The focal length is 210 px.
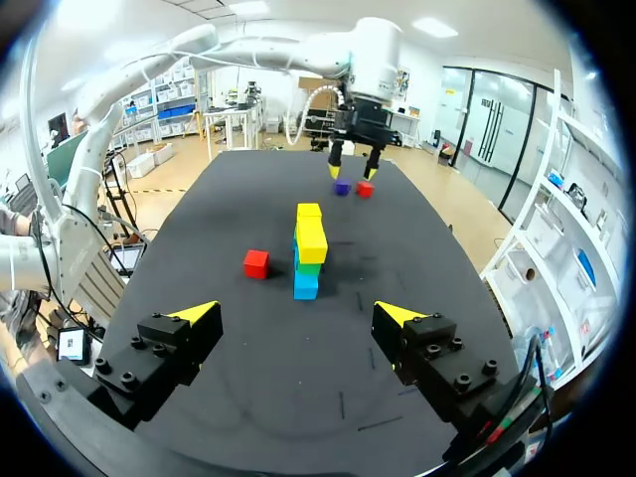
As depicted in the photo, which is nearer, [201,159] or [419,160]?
[201,159]

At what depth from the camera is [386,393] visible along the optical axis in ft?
0.597

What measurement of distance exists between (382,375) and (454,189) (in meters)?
3.429

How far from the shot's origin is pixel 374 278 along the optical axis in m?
0.323

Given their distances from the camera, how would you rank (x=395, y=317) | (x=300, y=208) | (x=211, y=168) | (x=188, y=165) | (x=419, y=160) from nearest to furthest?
(x=395, y=317), (x=300, y=208), (x=211, y=168), (x=188, y=165), (x=419, y=160)

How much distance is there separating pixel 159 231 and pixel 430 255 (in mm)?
563

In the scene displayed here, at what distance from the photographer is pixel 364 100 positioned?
0.350 metres

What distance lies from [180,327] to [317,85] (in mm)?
4235

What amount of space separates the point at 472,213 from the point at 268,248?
2940mm

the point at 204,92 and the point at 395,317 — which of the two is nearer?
the point at 395,317

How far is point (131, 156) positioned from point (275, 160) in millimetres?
4007

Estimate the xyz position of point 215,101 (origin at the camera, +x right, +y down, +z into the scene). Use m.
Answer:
(-1.827, -2.656, 3.424)

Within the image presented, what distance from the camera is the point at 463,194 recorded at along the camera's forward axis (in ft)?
8.436

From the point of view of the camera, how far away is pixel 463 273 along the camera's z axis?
33.5 cm

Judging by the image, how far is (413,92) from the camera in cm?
358.1

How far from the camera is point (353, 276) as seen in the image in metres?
0.324

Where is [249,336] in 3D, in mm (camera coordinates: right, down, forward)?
(-69, 132, 235)

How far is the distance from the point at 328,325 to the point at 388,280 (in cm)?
13.0

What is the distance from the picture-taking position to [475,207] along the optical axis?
2.308 metres

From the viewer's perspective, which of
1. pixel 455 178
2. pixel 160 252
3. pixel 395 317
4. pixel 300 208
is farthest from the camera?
pixel 455 178

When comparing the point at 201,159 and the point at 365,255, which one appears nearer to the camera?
the point at 365,255

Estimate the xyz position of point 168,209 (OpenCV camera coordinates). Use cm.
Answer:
(-129.4, -21.2, 169.5)

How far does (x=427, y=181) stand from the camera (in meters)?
2.700
